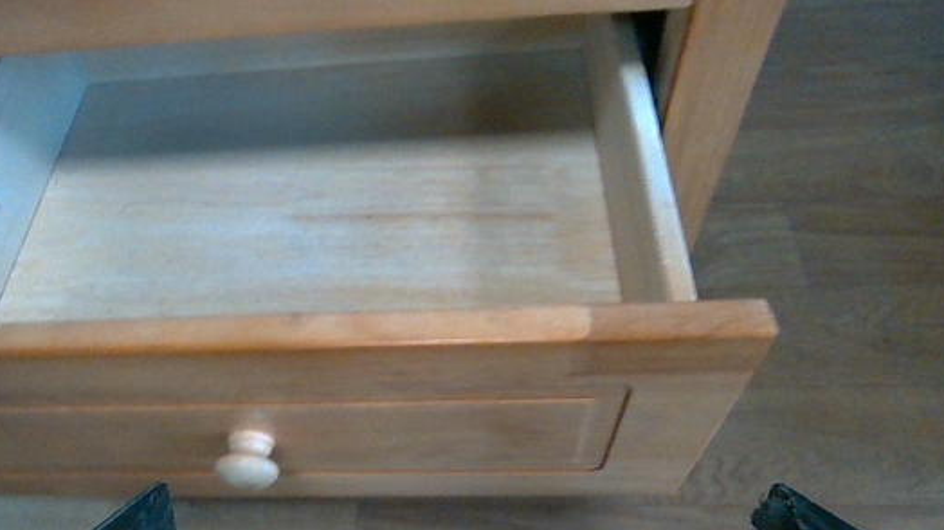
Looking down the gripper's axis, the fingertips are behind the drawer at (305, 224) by 12.1 in.
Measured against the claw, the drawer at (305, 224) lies left.
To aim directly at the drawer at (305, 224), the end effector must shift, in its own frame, down.
